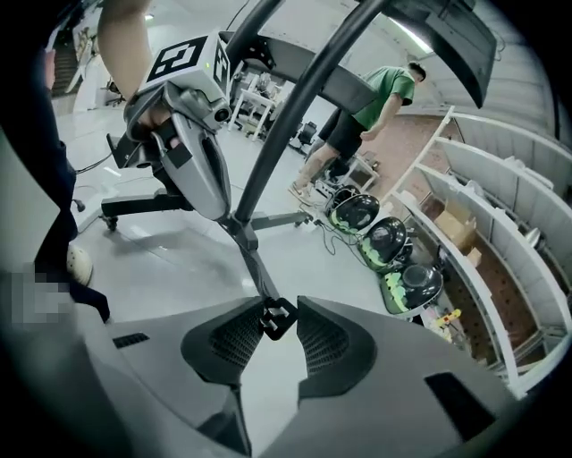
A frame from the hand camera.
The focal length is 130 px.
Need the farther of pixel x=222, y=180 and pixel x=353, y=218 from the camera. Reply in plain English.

Of the two, pixel x=222, y=180 and pixel x=353, y=218, the farther is pixel x=353, y=218.

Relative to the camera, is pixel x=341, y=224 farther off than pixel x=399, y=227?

Yes

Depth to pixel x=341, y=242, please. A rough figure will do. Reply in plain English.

Along the camera's viewing axis, pixel x=341, y=242 is 40 inches out.

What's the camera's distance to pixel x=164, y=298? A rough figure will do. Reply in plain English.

Pixel x=164, y=298 is at a depth of 10 inches.

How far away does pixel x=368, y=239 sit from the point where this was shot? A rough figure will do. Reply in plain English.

The range from the camera to pixel x=368, y=239 is 39 inches.

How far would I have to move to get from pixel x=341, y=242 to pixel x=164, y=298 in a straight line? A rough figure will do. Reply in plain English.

The distance of pixel x=341, y=242 from pixel x=164, y=298 is about 43 inches.

